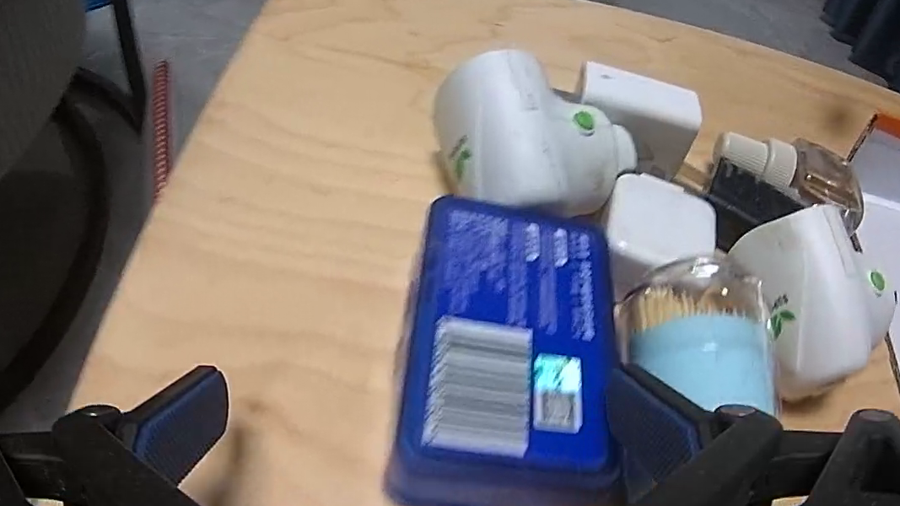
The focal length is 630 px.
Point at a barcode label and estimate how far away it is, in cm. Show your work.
Position in the image: (481, 363)
Endpoints: (429, 380), (530, 392)
Size in the image = √((530 − 429)² + (392 − 380)²) = 102 px
Real size ≈ 2.3 cm
Depth = focal length × real size ÷ size in the image = 630 × 2.3 ÷ 102 = 14.2 cm
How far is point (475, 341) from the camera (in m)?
0.143
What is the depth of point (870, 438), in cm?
7.8
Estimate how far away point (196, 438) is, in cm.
11.3
